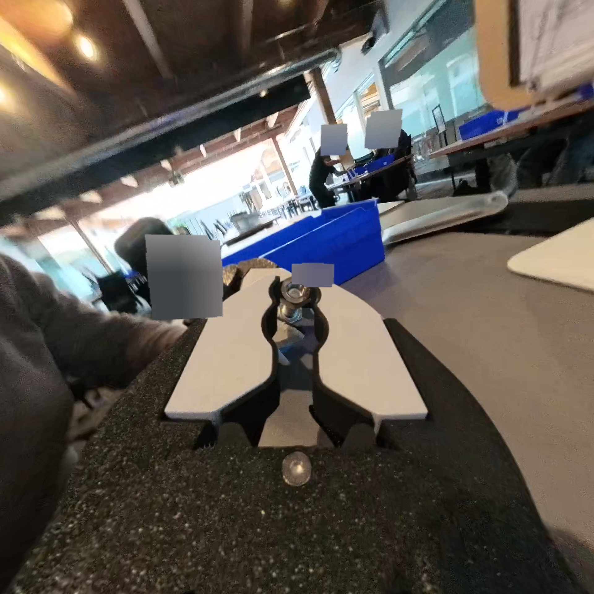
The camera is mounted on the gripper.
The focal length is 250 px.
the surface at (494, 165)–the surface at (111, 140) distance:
16.8 feet
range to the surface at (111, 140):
12.9 feet
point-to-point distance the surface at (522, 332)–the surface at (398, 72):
20.6 feet
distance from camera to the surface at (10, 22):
8.0 feet
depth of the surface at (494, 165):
7.1 feet
